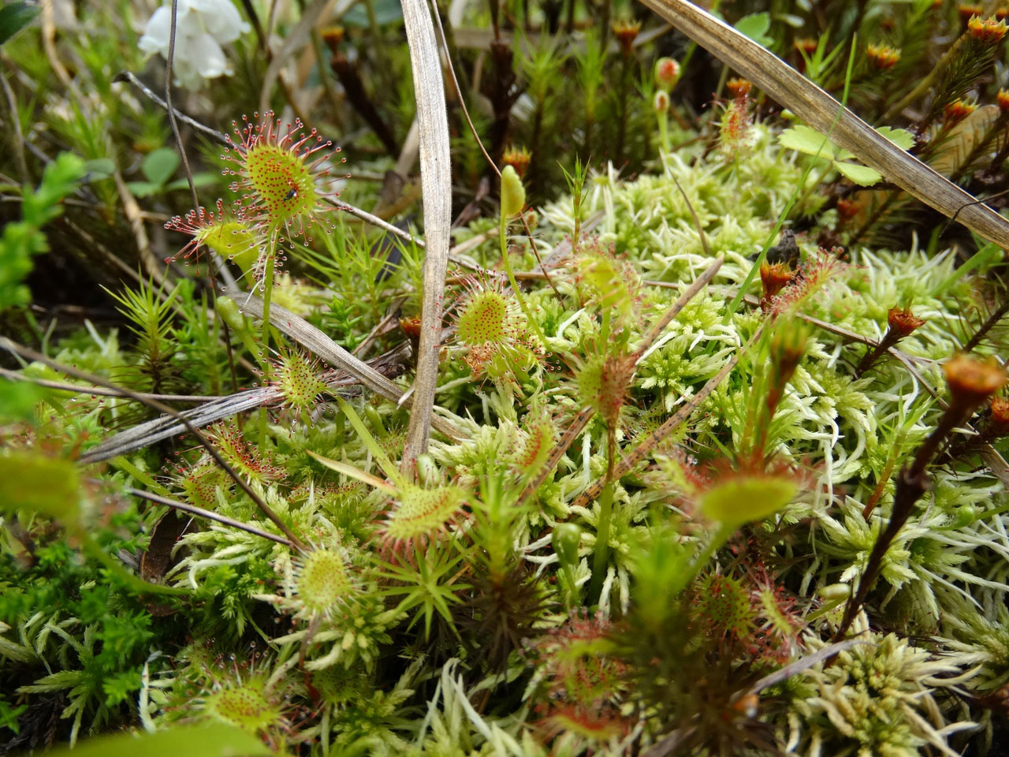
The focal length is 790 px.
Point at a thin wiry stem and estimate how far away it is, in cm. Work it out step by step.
Pixel: (205, 514)
Edges: (94, 479), (292, 544)
Apparent size = sqrt((292 - 94)^2 + (544 - 479)^2) = 208 px
Actual size ≈ 1.9 cm
Distance = focal length * actual size / apparent size = 790 * 1.9 / 208 = 7.2 cm
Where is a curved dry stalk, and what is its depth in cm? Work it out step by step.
Pixel: (334, 353)
Edges: (229, 291), (463, 436)
Apparent size = sqrt((463 - 229)^2 + (436 - 291)^2) = 275 px
Actual size ≈ 3.1 cm
Distance = focal length * actual size / apparent size = 790 * 3.1 / 275 = 8.9 cm
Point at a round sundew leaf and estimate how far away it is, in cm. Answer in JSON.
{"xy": [746, 498], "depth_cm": 5.6}
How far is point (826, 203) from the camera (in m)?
0.109
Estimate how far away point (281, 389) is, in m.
0.084
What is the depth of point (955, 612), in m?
0.081
